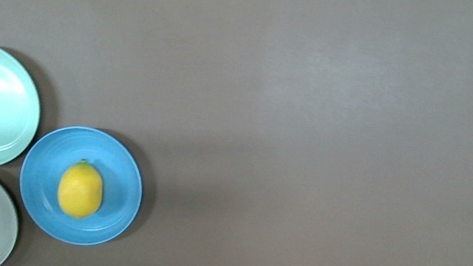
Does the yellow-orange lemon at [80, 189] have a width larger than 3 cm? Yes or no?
yes
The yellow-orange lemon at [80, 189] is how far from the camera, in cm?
Around 53.6 cm.
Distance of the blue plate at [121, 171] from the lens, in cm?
Its depth is about 58.5 cm.
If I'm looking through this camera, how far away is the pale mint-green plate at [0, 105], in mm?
That's 574 mm.
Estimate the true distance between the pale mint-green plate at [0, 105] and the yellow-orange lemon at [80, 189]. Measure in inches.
Somewhere around 8.1 in.
